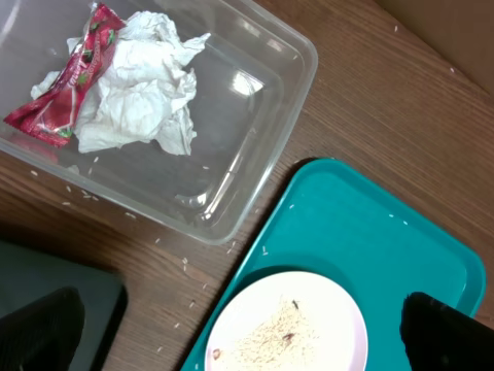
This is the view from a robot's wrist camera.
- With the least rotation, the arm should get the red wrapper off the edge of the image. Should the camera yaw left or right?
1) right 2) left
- 1
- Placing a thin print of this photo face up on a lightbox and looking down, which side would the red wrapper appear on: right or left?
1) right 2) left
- 2
